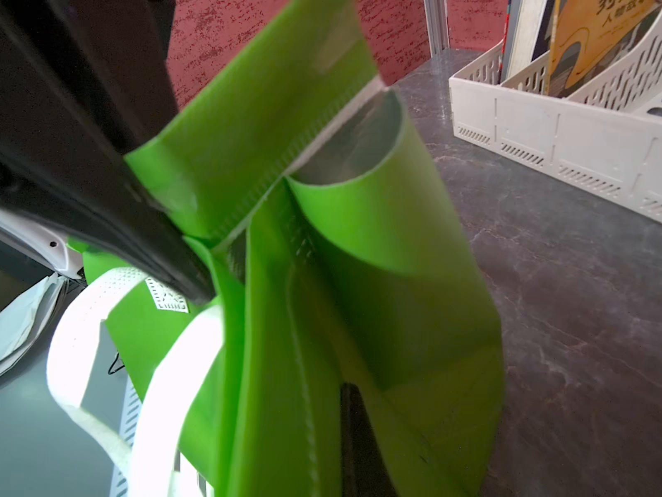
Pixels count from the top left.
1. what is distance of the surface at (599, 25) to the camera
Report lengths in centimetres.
26 cm
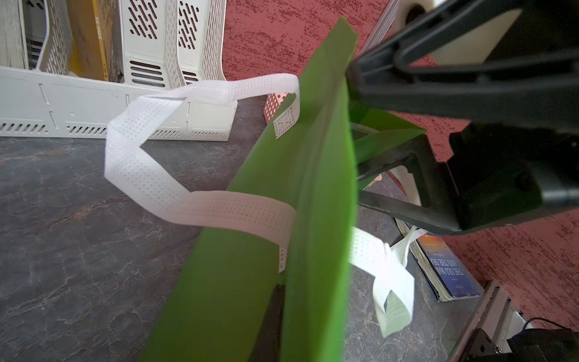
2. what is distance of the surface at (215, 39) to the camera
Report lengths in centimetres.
44 cm
